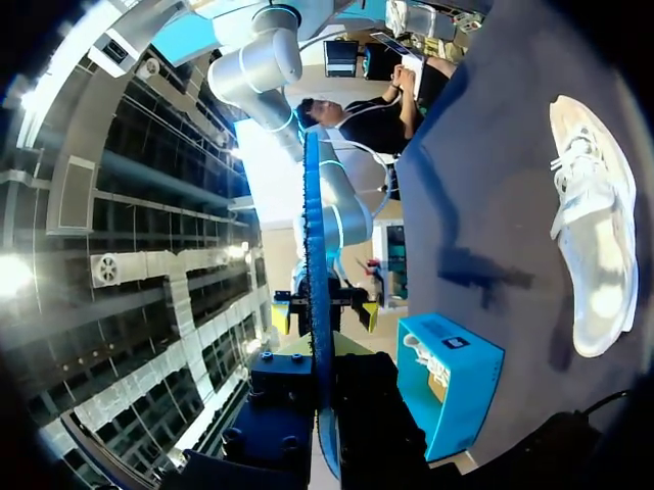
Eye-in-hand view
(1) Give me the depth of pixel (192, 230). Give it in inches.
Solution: Depth: 181.9 in.
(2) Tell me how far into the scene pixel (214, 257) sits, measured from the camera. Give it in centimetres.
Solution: 524.0 cm or so.
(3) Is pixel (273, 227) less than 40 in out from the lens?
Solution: no
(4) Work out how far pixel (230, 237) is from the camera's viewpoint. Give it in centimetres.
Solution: Pixel (230, 237) sits about 607.2 cm away.
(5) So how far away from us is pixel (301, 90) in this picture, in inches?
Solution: Pixel (301, 90) sits about 80.1 in away.
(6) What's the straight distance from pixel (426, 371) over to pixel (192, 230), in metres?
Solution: Around 5.472 m.
